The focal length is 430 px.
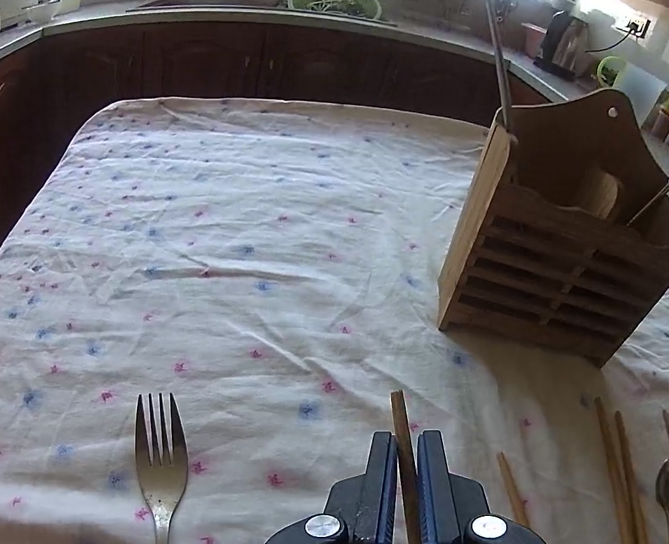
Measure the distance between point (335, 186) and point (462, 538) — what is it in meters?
0.372

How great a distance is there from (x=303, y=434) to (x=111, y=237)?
0.728 feet

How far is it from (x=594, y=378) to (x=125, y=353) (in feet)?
1.062

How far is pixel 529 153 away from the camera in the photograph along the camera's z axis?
257 mm

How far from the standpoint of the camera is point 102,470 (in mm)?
180

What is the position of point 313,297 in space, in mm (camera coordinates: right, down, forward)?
(-14, 17, 295)

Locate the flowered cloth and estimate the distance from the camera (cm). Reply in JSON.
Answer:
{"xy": [211, 265], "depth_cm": 30.3}

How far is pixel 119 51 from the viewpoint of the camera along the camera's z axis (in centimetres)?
103.6

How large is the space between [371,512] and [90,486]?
0.174 metres

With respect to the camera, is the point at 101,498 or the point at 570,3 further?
the point at 570,3

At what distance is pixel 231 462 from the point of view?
19.8cm

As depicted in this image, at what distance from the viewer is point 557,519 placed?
0.188m

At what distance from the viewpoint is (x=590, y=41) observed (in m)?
1.454

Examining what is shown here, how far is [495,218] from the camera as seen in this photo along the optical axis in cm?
23.3

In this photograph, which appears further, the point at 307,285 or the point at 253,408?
the point at 307,285

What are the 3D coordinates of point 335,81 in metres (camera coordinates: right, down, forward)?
(-0.014, -0.556, 1.178)

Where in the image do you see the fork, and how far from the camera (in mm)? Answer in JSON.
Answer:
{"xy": [162, 470], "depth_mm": 187}

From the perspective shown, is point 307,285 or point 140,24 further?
point 140,24

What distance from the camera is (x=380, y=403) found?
23.8cm
